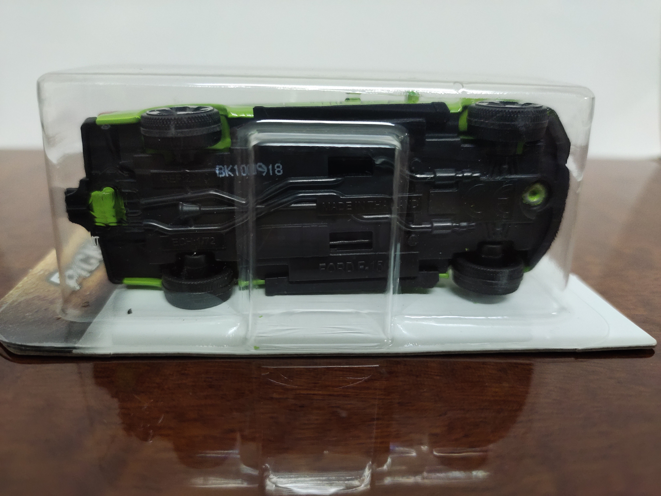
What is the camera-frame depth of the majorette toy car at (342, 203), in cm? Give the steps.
Opposite edges: (64, 203), (567, 194)
Physical size parallel to the image plane ≈ 8.4 cm
Size in the image = √((567 − 64)² + (203 − 194)²) = 503 px
Focal length ≈ 500 px
Depth = focal length × physical size / size in the image = 500 × 8.4 / 503 = 8.3 cm
